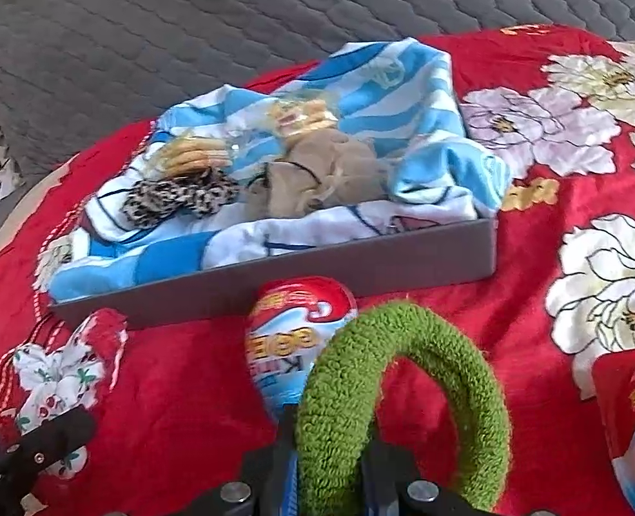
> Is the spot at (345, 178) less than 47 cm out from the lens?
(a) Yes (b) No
a
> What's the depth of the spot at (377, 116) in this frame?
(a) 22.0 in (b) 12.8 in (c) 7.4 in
b
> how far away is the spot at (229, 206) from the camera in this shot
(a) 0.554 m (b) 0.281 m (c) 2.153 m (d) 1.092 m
b
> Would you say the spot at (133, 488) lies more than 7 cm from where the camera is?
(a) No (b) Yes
b
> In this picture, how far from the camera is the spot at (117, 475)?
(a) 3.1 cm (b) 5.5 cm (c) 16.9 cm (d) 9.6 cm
c
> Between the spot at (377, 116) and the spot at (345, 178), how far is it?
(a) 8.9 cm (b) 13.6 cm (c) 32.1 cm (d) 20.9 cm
b
